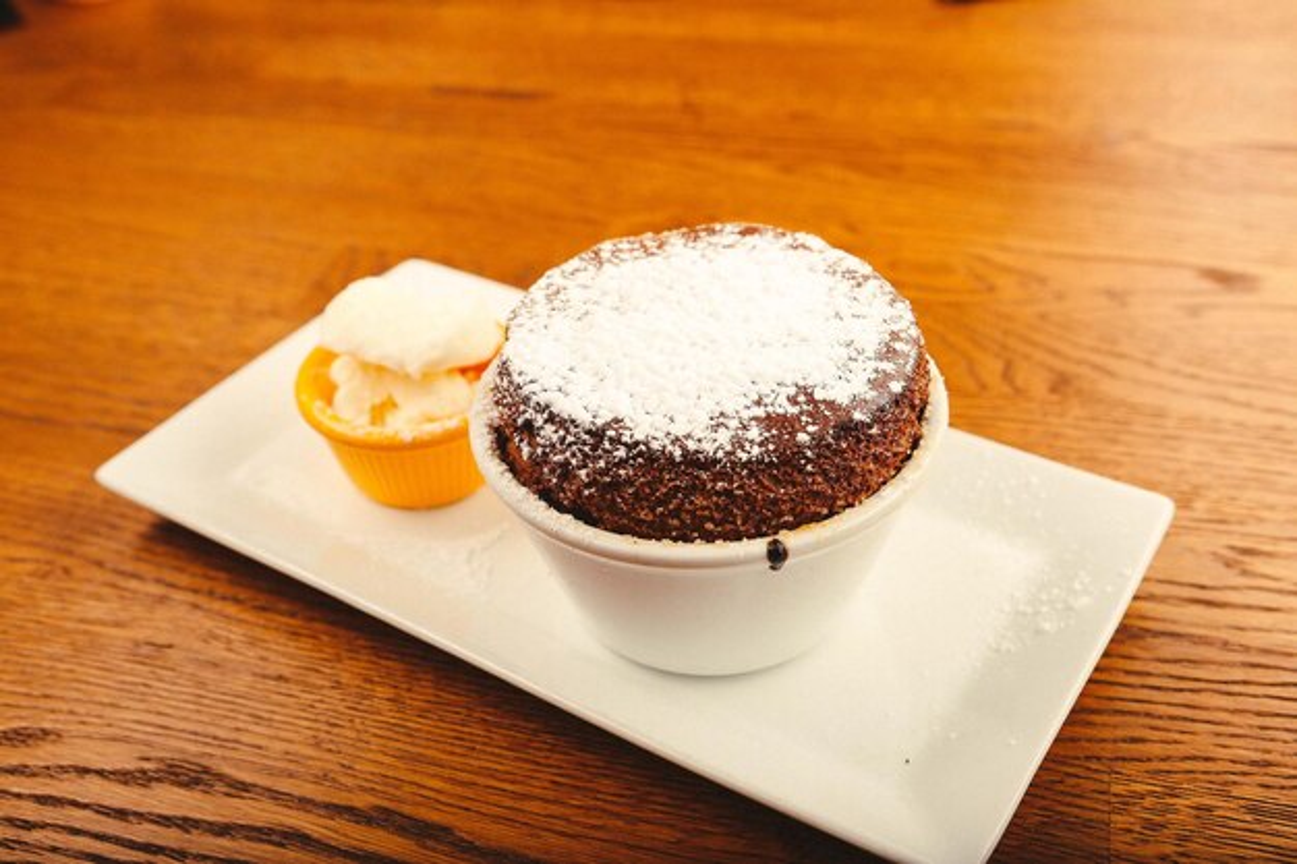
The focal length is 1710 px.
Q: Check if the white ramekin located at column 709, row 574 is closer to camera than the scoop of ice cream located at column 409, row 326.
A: yes
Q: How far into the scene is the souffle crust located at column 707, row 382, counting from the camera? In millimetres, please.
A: ~354mm
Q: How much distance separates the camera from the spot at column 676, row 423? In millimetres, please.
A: ~347mm
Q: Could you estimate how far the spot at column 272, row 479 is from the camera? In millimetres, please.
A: ~447mm
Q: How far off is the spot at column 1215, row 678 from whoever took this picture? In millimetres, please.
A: ~381mm
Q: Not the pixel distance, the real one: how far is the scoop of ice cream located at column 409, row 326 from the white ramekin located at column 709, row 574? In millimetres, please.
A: ~117mm
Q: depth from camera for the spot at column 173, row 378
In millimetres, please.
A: ~497mm
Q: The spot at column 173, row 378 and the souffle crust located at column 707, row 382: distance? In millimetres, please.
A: ~208mm
